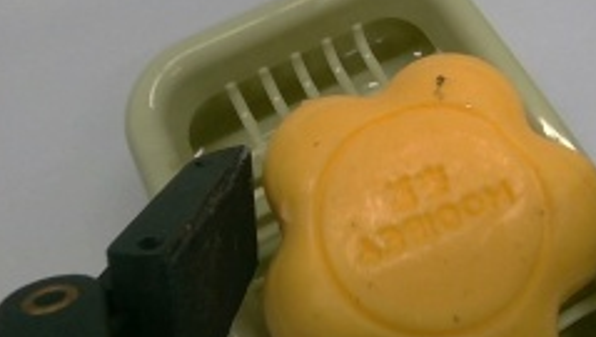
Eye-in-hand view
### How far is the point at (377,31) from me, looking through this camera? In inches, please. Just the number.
5.5

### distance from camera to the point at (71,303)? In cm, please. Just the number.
6.8

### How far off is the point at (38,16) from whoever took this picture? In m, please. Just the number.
0.173

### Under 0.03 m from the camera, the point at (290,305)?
No

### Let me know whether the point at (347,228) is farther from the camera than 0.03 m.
Yes

